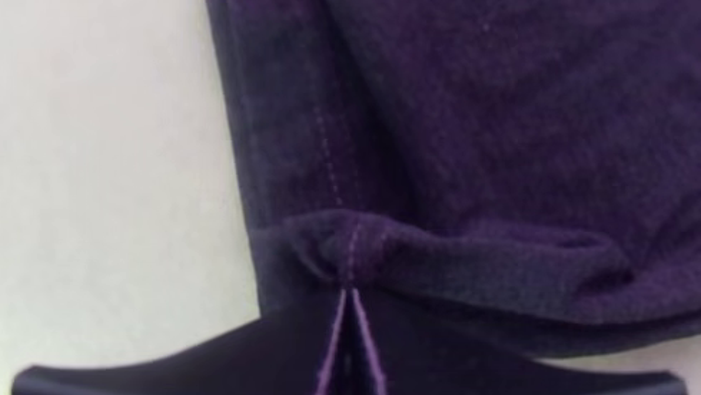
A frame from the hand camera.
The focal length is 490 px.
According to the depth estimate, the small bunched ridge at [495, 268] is 5.1 in from the camera.
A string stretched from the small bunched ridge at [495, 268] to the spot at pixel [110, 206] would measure 4.4 in.
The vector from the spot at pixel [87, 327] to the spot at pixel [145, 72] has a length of 3.1 in.
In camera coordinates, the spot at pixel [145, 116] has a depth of 5.3 in.
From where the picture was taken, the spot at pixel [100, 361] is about 5.3 in away.
